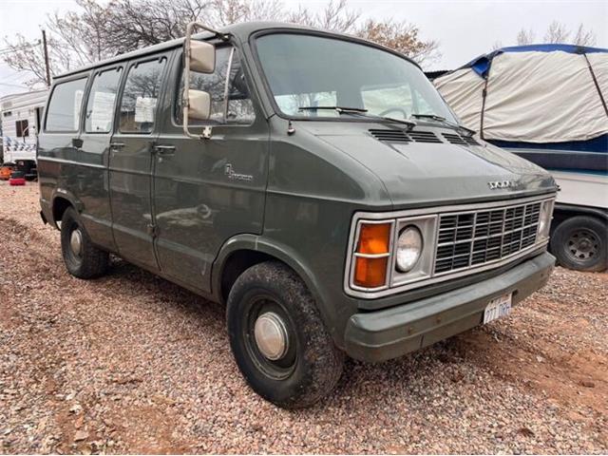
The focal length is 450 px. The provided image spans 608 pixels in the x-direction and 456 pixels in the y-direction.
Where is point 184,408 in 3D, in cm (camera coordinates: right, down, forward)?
(-72, 110, 270)

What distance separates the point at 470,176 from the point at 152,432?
230 cm

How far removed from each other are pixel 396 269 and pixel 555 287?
12.6 ft

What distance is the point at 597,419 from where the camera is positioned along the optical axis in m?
2.69

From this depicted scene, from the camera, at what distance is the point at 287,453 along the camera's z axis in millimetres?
2369

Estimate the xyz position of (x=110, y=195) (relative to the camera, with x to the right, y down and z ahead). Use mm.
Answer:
(-1763, -299, 4059)

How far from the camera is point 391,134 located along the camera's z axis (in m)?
2.72

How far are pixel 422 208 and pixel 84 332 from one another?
297 cm

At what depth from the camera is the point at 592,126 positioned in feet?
19.4

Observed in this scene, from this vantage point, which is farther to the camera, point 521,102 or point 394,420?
point 521,102

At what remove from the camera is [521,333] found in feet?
12.5

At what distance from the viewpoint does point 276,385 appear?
8.82ft

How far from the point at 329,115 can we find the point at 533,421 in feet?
7.24

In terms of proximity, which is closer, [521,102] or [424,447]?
[424,447]

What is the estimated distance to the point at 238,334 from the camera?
2896mm

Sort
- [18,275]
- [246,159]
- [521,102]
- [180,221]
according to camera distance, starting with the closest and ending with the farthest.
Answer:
[246,159]
[180,221]
[18,275]
[521,102]

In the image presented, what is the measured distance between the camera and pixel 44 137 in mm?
5344

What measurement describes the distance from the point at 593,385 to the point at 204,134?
3.16m

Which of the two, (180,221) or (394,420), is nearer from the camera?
(394,420)

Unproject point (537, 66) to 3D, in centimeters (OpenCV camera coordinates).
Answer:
(340, -236, 648)

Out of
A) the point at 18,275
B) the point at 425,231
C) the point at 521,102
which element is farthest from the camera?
the point at 521,102

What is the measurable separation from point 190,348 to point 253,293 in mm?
1060

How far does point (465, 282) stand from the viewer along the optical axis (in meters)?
2.56
